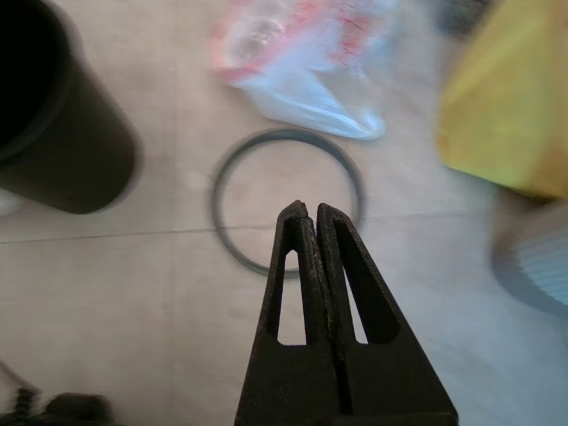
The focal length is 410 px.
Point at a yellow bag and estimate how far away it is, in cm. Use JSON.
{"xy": [530, 122], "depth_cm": 51.9}
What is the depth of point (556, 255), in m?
0.471
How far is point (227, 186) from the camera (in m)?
0.708
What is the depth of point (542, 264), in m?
0.505
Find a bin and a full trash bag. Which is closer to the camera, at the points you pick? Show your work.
Bin: pixel (82, 153), depth ≈ 54.3 cm
Full trash bag: pixel (312, 77), depth ≈ 61.1 cm
Comparison: 54.3 < 61.1
Answer: bin
